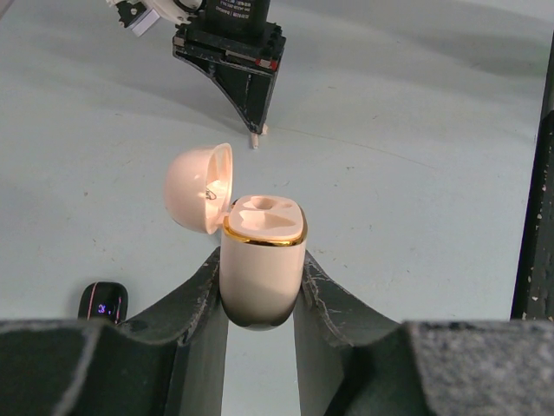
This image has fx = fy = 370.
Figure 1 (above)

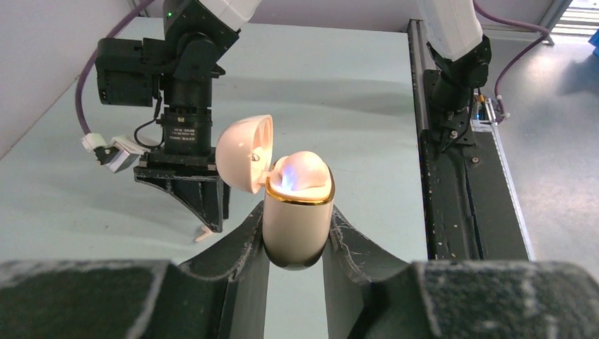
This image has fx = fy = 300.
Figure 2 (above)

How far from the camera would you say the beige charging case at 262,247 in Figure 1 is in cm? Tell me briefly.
Roughly 9.1cm from the viewpoint.
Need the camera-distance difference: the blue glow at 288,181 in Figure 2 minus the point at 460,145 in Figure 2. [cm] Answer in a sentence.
I'd say -41.3cm.
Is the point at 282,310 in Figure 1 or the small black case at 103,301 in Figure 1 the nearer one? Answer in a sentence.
The point at 282,310 in Figure 1 is closer to the camera.
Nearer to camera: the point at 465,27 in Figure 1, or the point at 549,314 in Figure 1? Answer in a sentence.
The point at 549,314 in Figure 1 is closer.
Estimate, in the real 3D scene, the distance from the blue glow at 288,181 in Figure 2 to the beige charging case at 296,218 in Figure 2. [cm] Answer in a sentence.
The distance is about 1.2cm.
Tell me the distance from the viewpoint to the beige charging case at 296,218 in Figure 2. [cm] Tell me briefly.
9.2cm from the camera.
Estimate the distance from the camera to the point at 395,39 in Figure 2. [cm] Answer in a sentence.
I'd say 71.2cm.
